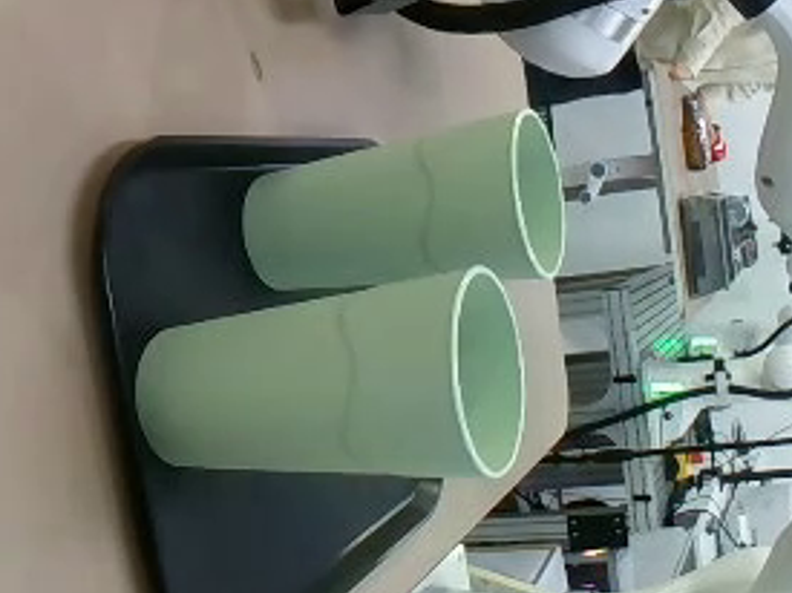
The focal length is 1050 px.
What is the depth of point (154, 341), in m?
0.448
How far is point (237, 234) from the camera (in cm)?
53.4
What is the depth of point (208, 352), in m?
0.424
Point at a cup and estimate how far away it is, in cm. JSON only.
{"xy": [465, 197], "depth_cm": 47.9}
